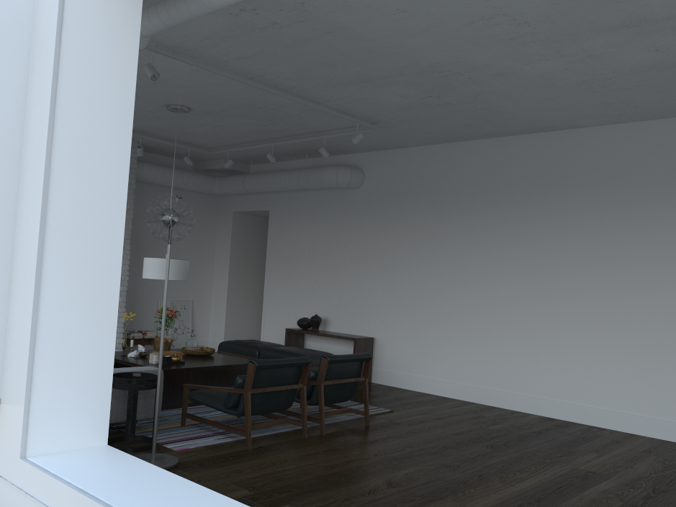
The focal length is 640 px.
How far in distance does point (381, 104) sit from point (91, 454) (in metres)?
4.90

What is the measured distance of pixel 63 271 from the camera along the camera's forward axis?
8.54ft

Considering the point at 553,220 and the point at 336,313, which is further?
the point at 336,313

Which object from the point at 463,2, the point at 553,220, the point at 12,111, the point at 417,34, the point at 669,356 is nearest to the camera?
the point at 12,111

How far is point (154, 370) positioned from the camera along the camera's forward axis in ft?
17.4

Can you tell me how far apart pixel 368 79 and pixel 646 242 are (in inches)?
130

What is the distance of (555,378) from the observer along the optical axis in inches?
278

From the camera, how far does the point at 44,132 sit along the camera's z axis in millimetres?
3431

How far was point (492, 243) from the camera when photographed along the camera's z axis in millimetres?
7703

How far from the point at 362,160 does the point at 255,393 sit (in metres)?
4.83

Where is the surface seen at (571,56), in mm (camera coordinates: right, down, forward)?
(1825, -1540, 4980)

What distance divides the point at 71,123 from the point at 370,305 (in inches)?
259

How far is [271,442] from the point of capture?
17.3 feet

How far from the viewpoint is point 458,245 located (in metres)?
8.00

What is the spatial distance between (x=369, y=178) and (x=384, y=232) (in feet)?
2.72

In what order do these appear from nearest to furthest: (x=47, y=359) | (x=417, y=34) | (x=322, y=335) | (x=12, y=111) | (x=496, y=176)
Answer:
1. (x=47, y=359)
2. (x=12, y=111)
3. (x=417, y=34)
4. (x=496, y=176)
5. (x=322, y=335)

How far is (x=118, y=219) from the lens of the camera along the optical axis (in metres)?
2.78

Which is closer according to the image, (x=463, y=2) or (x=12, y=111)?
(x=12, y=111)

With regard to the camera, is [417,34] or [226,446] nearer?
[417,34]

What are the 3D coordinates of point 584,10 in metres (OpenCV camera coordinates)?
(1.61, -1.59, 4.16)

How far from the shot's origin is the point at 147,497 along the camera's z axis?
2.16 metres

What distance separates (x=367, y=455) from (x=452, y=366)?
3.14 meters

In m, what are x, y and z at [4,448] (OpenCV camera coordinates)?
(-1.80, 1.05, 3.46)
